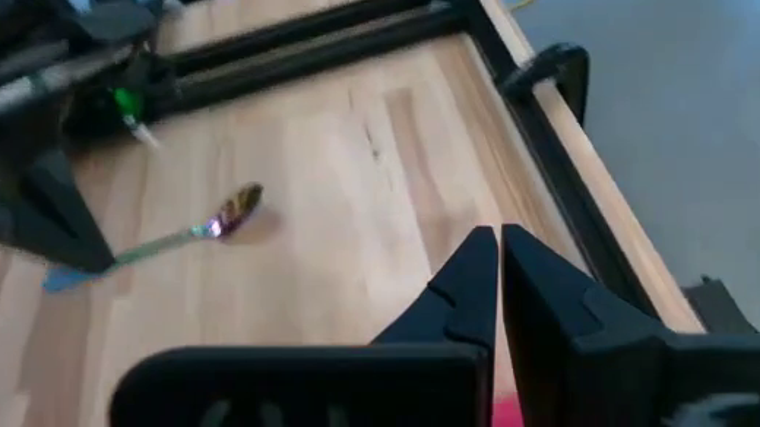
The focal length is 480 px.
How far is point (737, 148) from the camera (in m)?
1.330
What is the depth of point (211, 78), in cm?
43.5
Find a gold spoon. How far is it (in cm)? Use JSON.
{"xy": [227, 221], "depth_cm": 34.8}
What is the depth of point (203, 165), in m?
0.387
